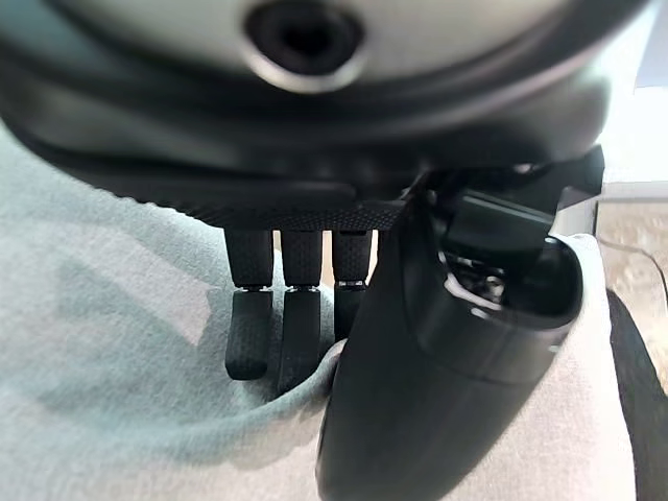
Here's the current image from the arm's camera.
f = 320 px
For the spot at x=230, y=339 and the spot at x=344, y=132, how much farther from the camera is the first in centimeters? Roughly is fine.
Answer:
7 cm.
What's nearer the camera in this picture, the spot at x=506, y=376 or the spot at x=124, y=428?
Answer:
The spot at x=506, y=376.
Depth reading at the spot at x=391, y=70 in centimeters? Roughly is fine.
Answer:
5 cm.
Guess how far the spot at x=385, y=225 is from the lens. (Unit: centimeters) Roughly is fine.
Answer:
9 cm.
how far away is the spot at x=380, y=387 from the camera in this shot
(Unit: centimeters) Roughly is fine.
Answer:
8 cm.
